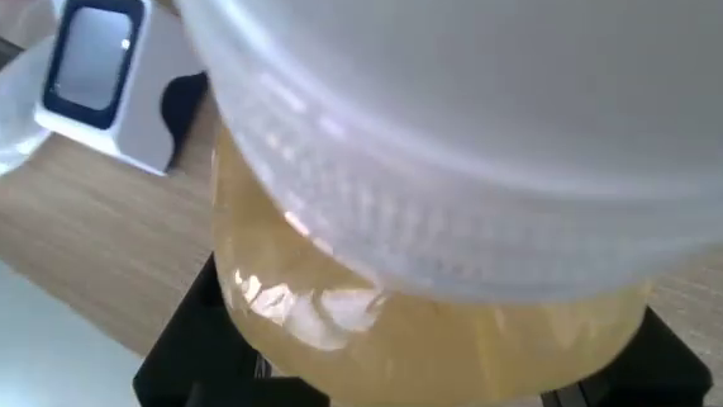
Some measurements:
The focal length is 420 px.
Between the spot at pixel [118, 33] and the spot at pixel [3, 129], which is further from where the shot was taken?
[1] the spot at pixel [3, 129] [2] the spot at pixel [118, 33]

[1]

At what distance from the camera does the spot at pixel [150, 76] appear?
[1] 38.9 cm [2] 26.8 cm [3] 56.6 cm

[2]

I'd like to know the distance between the spot at pixel [99, 37] and the spot at pixel [150, 76].
[1] 4.8 cm [2] 9.6 cm [3] 2.4 cm [4] 1.2 cm

[1]

The spot at pixel [175, 39] is how far from the camera?
[1] 27.6 cm [2] 16.1 cm

[1]

